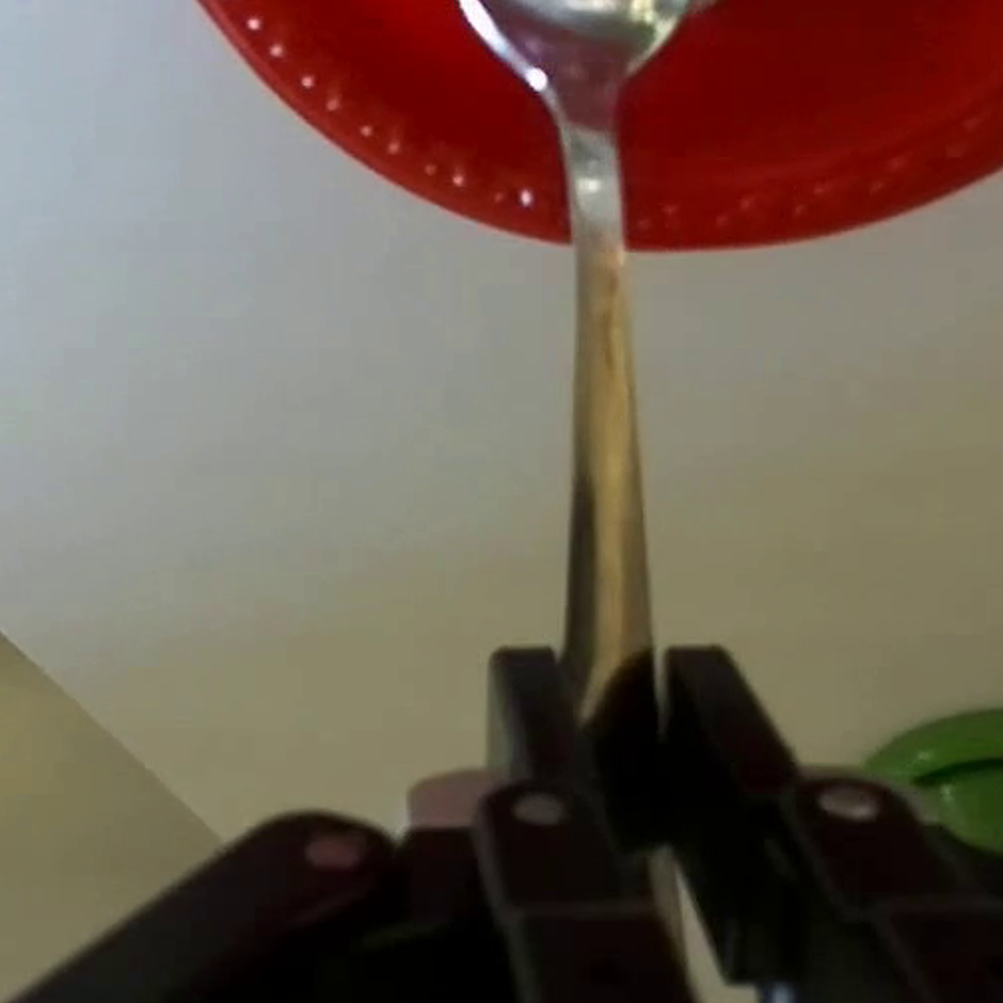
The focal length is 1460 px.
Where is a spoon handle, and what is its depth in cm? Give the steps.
Location: (611, 552)
Opposite edges: (605, 126), (608, 709)
Span in the image = √((608 - 605)² + (709 - 126)²) = 583 px
Actual span ≈ 6.8 cm
Distance from the camera = focal length × actual span / span in the image = 1460 × 6.8 / 583 = 17.0 cm
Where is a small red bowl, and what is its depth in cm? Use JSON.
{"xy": [902, 60], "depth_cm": 20.2}
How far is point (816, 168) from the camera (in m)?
0.203
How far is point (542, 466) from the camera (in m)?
0.302
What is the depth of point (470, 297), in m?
0.279
